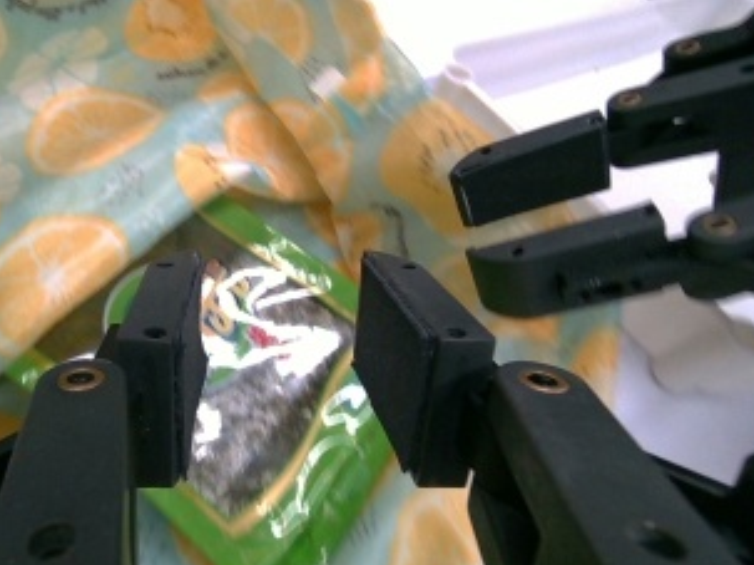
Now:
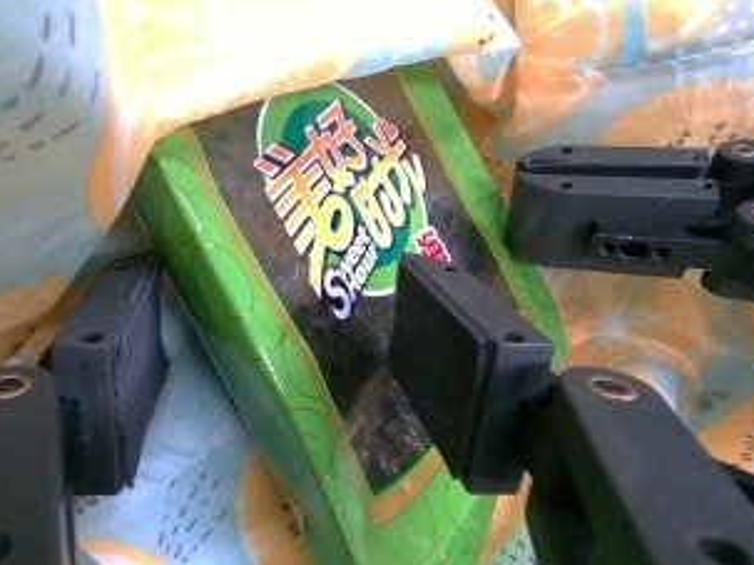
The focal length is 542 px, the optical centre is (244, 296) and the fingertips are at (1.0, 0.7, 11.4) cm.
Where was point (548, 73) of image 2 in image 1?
[321, 156]
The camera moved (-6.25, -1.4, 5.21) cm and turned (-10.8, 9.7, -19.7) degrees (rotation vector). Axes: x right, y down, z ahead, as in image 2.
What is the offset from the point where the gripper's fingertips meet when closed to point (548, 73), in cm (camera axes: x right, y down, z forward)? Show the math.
Same point in image 1: (321, 156)
Lens distortion: small
Without the rotation = (321, 156) rotated by (10.8, -9.7, 19.7) degrees = (295, 66)
Disparity in x = 295 - 548 = -253 px
Pixels from centre = 295 - 244 = 51 px
Depth = (focal length * move right - pixels from centre * move ahead) / disparity = (542 * (-6.25) - 51 * 5.21) / (-253) = (-3387.5 - 265.71) / (-253) = -3653.21 / (-253) = 14.4 cm
Right of the camera = (x - centre x) * depth / focal length = (548 - 244) * 14.4 / 542 = 8.1 cm
Down from the camera = (y - centre y) * depth / focal length = (73 - 296) * 14.4 / 542 = -5.9 cm
From the fingertips = (right, down, depth) - fingertips = (8.1, -5.9, 14.4) - (1.0, 0.7, 11.4) = (7.1, -6.6, 3.0) cm
Between the fingers? no
